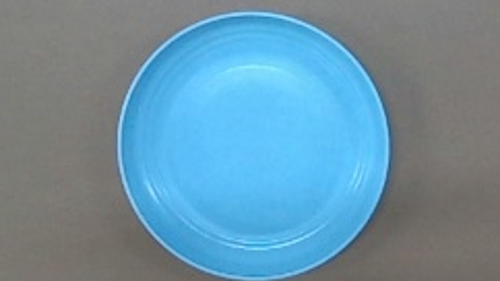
- Ignore everything else; how wide is the blue plate at pixel [251, 149] (inches)? Just the number.
= 7.7
